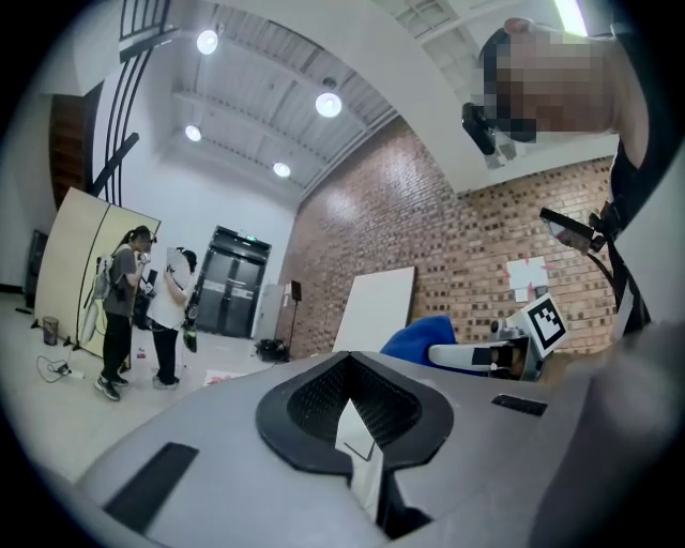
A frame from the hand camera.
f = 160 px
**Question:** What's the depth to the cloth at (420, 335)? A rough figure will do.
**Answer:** It's roughly 8 in from the lens.

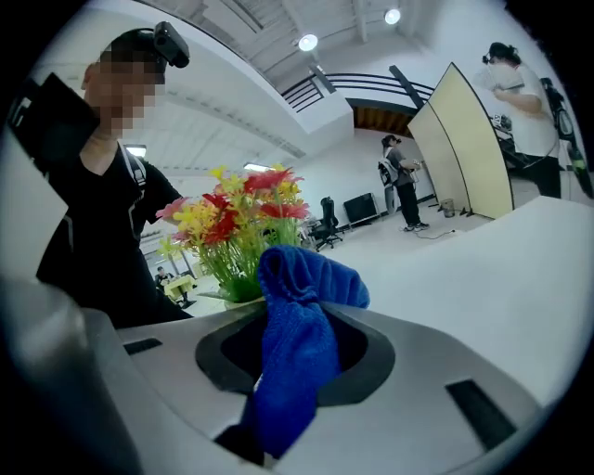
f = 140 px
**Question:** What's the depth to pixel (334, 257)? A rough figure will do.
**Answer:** It's roughly 95 in from the lens.

